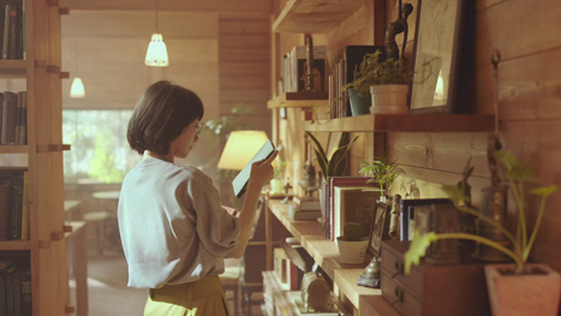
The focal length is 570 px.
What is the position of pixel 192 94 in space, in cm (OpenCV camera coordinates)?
(-29, -21, 192)

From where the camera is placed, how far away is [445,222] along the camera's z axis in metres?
1.07

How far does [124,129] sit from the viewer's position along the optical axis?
8455 mm

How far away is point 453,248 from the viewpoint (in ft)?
3.45

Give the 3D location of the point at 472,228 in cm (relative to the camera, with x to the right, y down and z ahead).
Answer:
(39, 15, 115)

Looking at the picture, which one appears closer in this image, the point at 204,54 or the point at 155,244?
the point at 155,244

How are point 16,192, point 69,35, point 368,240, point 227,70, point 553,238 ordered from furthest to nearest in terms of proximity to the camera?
1. point 69,35
2. point 227,70
3. point 16,192
4. point 368,240
5. point 553,238

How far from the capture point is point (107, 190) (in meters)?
8.23

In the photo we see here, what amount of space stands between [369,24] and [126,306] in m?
3.94

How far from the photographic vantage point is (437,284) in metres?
1.04

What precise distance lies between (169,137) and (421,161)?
31.8 inches

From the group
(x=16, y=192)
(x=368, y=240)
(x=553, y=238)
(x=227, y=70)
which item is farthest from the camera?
(x=227, y=70)

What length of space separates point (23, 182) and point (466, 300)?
2109 millimetres

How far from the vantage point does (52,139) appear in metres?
2.69

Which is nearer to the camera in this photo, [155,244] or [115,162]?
[155,244]

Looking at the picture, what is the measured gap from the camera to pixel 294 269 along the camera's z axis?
3007 mm

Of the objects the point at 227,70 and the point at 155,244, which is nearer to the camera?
the point at 155,244

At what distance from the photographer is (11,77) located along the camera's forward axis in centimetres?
279

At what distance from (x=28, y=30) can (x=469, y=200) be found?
2040 millimetres

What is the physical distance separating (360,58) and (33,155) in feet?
4.85

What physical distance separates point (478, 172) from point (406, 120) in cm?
24

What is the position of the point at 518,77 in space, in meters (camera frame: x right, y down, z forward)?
(0.50, -0.17, 1.18)

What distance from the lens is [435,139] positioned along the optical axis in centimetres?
161
